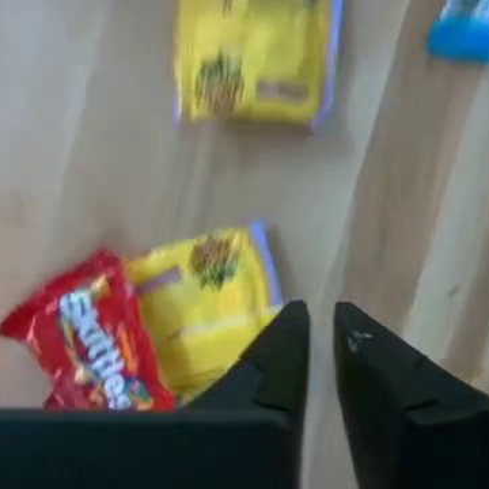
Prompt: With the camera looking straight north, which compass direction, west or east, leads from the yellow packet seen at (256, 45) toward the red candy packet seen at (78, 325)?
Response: west

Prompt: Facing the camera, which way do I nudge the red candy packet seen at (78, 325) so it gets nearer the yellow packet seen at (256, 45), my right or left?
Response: left

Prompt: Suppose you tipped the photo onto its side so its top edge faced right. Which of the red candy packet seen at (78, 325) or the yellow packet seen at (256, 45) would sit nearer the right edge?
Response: the yellow packet

